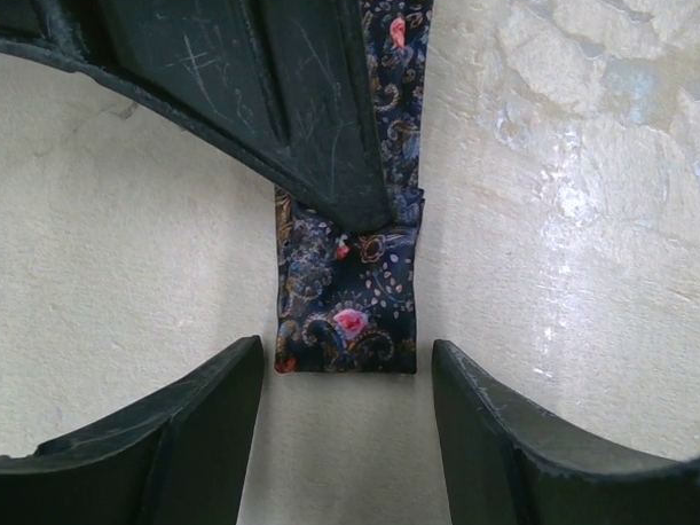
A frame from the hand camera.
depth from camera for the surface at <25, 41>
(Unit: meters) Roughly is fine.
0.10
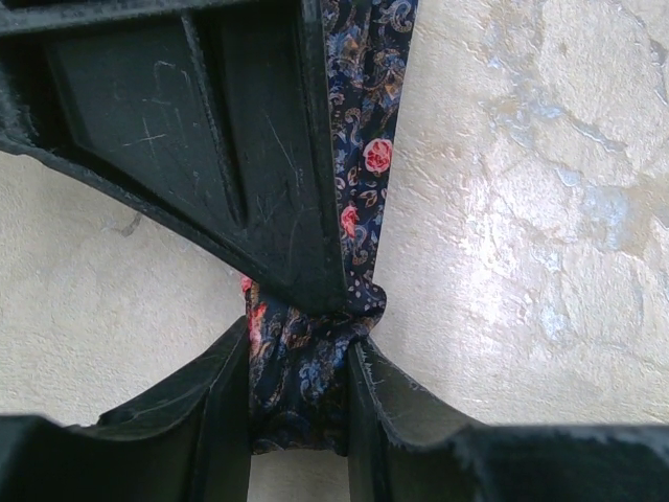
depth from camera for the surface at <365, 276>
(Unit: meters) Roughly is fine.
0.14
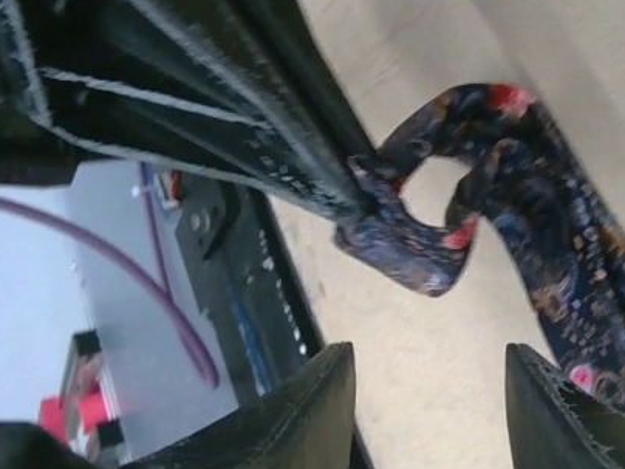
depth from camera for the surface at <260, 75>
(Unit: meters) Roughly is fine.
0.14
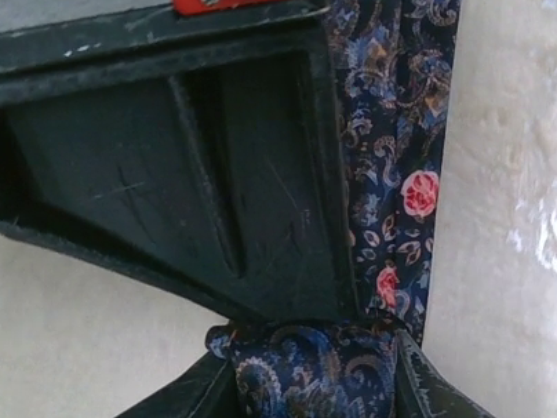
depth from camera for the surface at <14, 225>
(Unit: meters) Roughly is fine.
0.11
